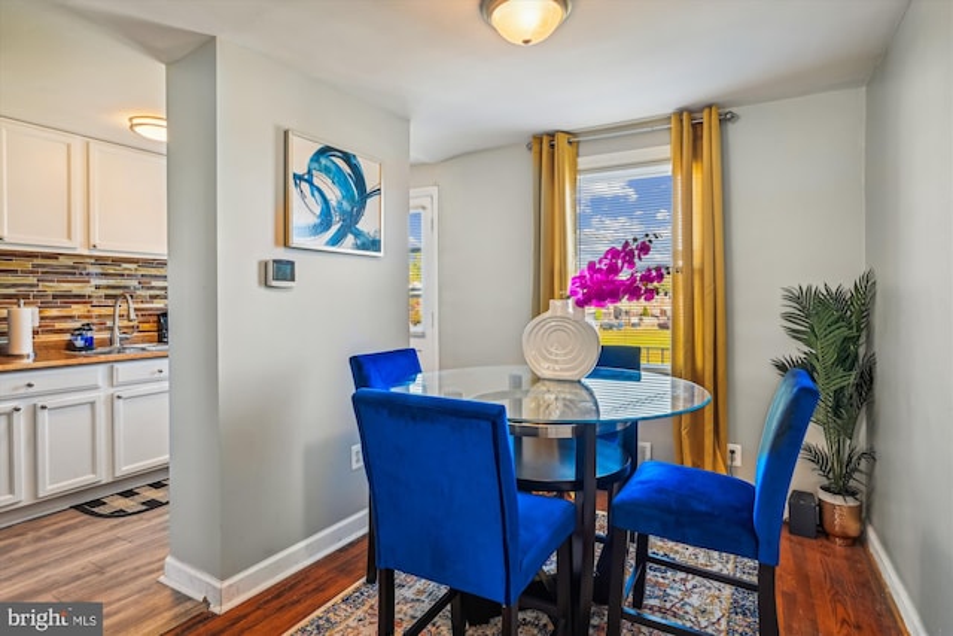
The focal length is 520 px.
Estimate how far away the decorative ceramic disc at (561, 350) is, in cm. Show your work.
Opposite edges: (522, 346), (600, 346)
Physical size ~ 34.0 cm
Apparent size = 600 - 522 = 78 px
Distance = focal length * physical size / apparent size = 520 * 34.0 / 78 = 226.7 cm
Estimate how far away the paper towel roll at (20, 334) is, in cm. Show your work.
Opposite edges: (21, 306), (21, 356)
Physical size ~ 29.2 cm
Apparent size = 356 - 306 = 50 px
Distance = focal length * physical size / apparent size = 520 * 29.2 / 50 = 303.7 cm
